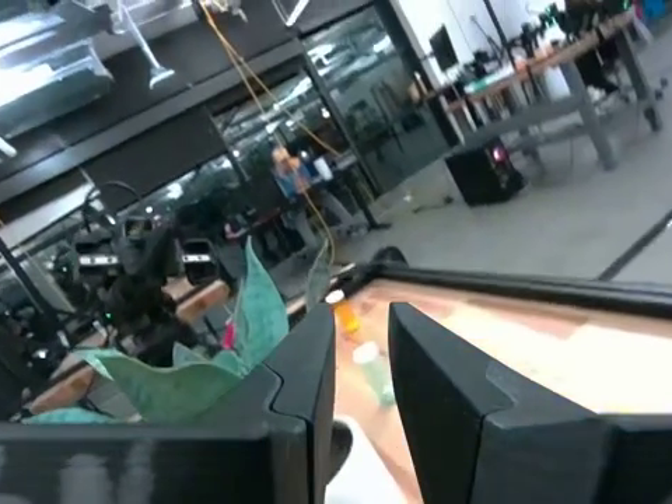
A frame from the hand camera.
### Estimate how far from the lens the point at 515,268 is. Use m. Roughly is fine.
2.5 metres

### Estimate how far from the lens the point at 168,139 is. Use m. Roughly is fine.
4.6 metres

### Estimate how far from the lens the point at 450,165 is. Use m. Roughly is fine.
3.7 metres

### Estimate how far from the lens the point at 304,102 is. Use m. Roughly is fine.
5.1 metres

